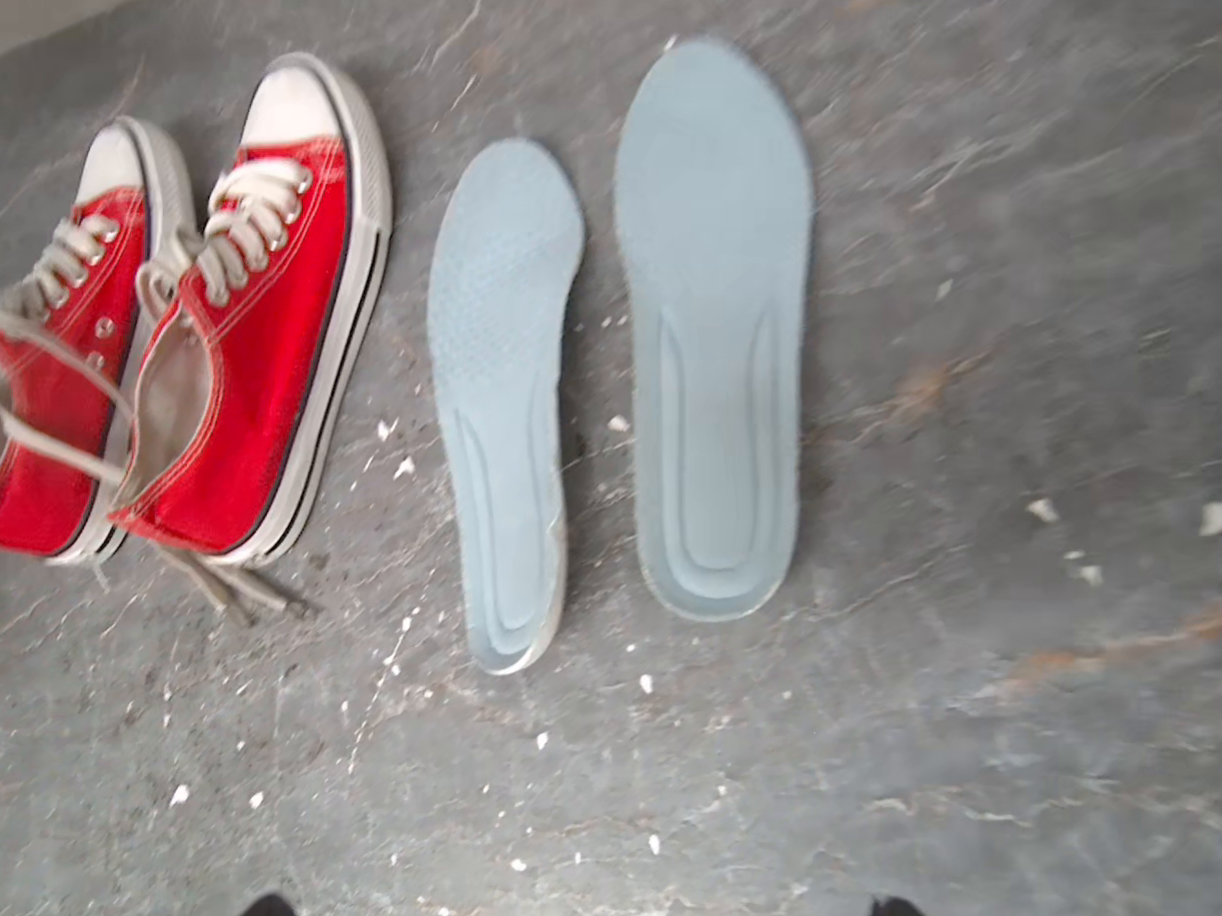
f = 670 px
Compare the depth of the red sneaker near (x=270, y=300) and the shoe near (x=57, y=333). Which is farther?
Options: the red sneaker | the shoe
the shoe
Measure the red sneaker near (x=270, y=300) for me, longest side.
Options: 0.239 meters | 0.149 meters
0.239 meters
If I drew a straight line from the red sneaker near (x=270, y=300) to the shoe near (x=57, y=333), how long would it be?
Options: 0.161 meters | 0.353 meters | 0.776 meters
0.161 meters
